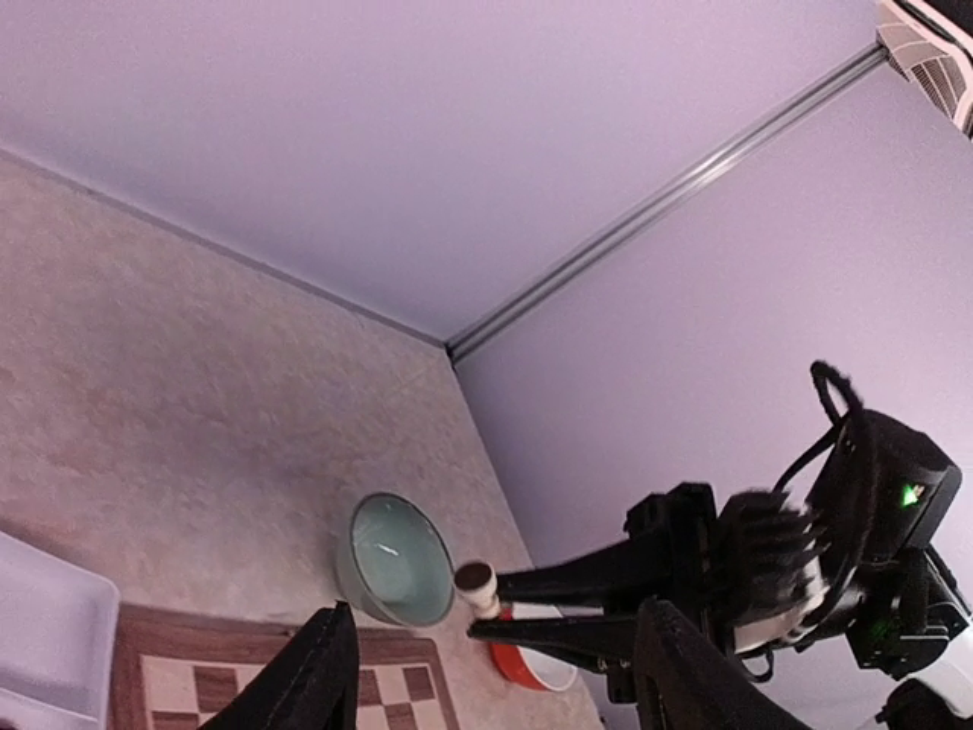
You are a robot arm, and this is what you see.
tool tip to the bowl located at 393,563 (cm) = 38.7
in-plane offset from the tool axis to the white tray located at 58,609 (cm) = 24.8 to the left / 13.4 down
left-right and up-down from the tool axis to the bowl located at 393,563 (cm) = 8.4 to the left / 26.8 down
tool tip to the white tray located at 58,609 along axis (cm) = 7.2
